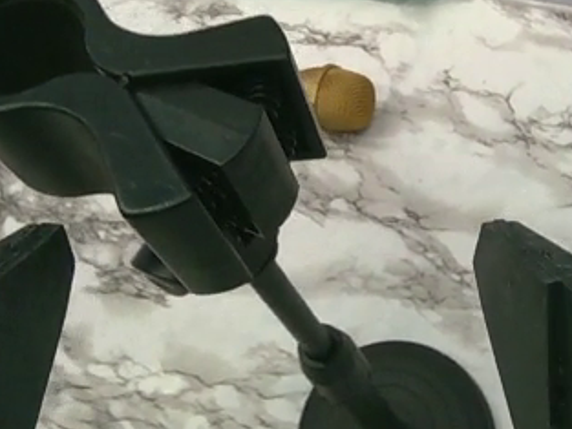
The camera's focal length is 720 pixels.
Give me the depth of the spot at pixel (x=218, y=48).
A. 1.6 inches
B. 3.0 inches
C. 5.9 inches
C
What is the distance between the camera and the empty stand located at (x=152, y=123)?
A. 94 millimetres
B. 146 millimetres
B
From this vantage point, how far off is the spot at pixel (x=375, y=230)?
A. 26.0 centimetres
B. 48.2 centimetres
B
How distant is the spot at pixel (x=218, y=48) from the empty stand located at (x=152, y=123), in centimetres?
2.2 centimetres
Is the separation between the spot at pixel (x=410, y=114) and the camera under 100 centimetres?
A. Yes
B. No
A
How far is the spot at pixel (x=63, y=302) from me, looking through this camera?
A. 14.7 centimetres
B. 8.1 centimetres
A
